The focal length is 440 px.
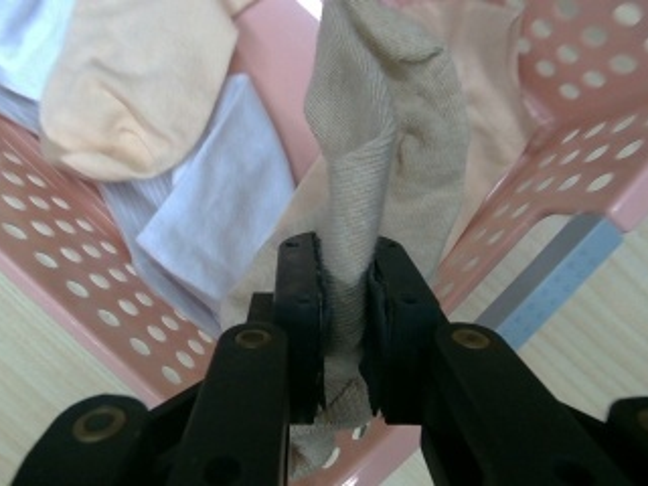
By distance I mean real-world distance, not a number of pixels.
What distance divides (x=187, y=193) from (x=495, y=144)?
145 mm

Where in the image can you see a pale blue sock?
[215, 203]

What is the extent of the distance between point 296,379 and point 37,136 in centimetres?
21.0

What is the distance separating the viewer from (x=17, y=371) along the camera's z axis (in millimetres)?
219

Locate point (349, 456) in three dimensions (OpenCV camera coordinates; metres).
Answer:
(0.008, 0.072, 0.149)

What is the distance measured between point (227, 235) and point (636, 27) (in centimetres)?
17.3

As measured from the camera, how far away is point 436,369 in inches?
2.77

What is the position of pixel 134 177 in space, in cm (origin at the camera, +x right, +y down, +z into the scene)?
(-8.2, -2.8, 18.5)

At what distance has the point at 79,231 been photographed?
0.609 feet

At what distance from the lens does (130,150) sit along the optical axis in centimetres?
18.8

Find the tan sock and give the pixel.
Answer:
(387, 122)

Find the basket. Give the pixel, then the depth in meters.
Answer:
(640, 112), 0.168 meters

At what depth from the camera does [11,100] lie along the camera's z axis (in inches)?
8.01

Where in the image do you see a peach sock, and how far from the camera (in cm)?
(138, 82), 19.1 cm

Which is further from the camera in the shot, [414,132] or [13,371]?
[13,371]

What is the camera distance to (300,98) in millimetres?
217

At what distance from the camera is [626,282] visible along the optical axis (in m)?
0.23

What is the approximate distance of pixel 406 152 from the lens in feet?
0.41

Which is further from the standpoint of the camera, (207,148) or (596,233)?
(207,148)

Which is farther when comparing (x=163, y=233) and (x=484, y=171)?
(x=484, y=171)
